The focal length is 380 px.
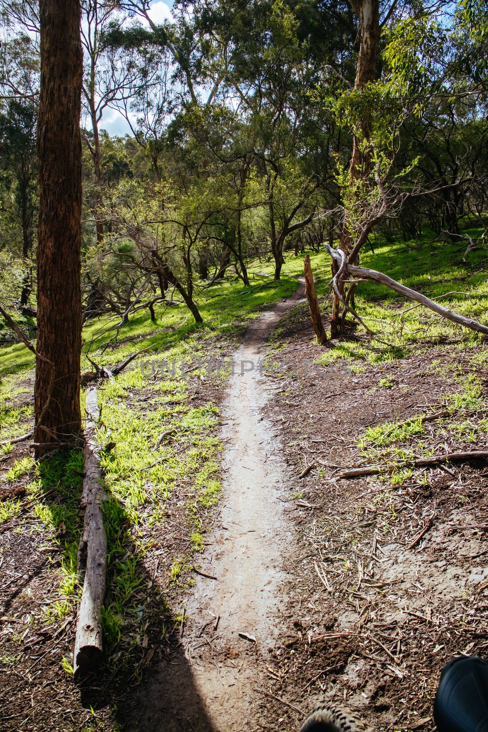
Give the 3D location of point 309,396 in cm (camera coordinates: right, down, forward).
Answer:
(115, 54, 672)

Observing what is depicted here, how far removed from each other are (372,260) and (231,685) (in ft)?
65.1

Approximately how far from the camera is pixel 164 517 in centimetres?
431

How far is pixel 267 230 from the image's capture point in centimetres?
2498

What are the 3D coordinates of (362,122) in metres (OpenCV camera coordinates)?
(2.57, -5.27, 8.33)

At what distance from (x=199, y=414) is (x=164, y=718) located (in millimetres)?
4604

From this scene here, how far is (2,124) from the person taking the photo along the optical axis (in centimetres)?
2573

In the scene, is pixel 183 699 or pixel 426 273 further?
pixel 426 273

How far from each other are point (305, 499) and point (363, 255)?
20047 millimetres

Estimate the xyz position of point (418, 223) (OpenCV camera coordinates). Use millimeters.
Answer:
(13013, -10605, 28734)

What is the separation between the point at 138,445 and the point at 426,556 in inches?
163

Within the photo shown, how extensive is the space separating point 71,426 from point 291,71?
884 inches

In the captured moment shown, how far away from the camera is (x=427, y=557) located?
3.09 metres

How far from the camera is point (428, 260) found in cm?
1559

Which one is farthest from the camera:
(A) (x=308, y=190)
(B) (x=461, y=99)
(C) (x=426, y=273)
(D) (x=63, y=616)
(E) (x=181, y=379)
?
(A) (x=308, y=190)

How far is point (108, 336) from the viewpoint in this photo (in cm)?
1933

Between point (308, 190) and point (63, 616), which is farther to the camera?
point (308, 190)

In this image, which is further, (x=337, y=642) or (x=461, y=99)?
(x=461, y=99)

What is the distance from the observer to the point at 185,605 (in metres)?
3.26

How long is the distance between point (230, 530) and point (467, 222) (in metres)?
28.3

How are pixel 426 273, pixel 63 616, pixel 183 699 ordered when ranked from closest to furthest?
pixel 183 699, pixel 63 616, pixel 426 273

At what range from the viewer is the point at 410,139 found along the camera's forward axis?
57.7ft

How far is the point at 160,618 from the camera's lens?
3.17m
